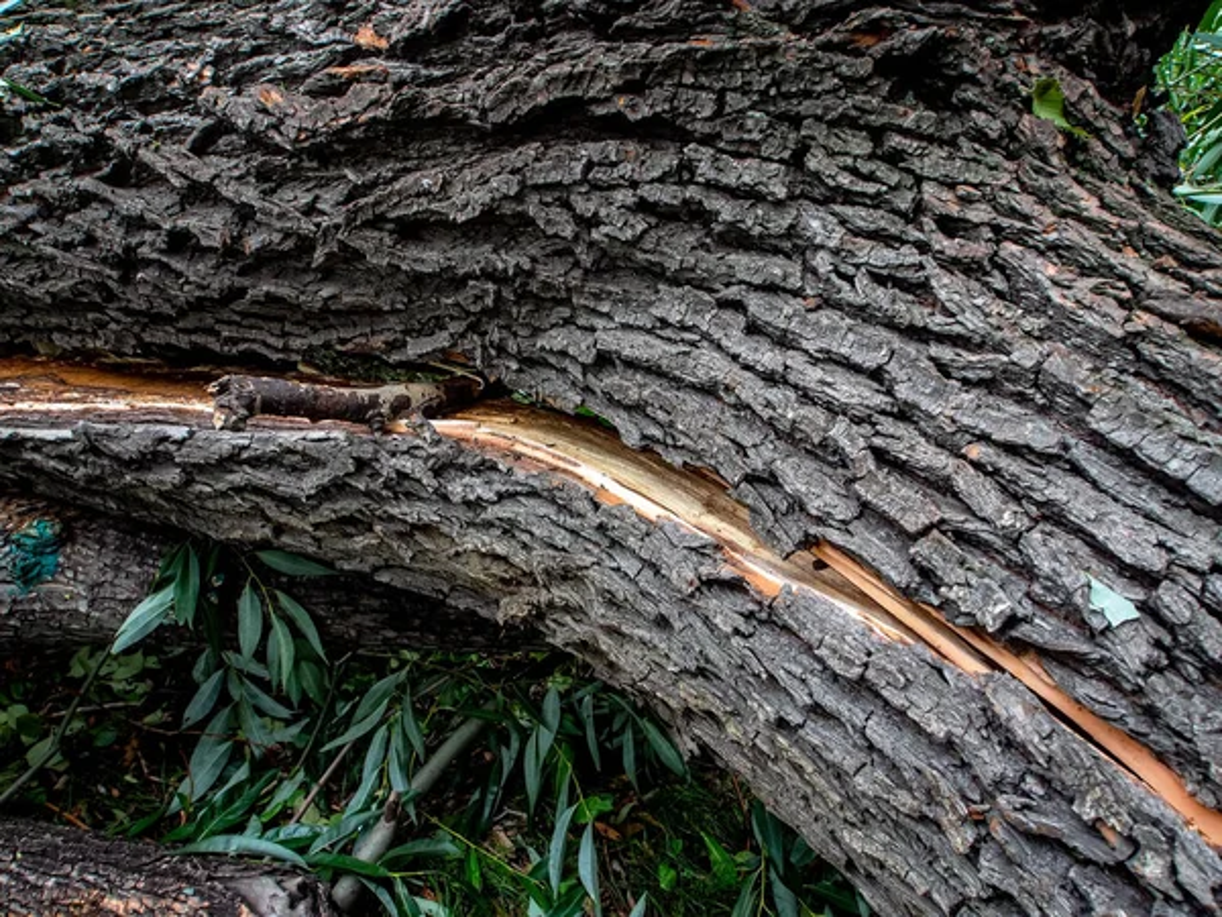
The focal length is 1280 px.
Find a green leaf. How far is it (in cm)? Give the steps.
Location: (241, 848)
Edge pixels: (172, 850), (304, 860)
Apparent span = √((304 - 172)² + (860 - 850)²) = 132 px
True span ≈ 10.5 cm
Distance from the camera = focal length · true span / apparent span = 1280 · 10.5 / 132 = 101.8 cm
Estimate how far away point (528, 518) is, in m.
0.861
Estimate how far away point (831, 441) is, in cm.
75.9
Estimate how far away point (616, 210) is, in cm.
83.3
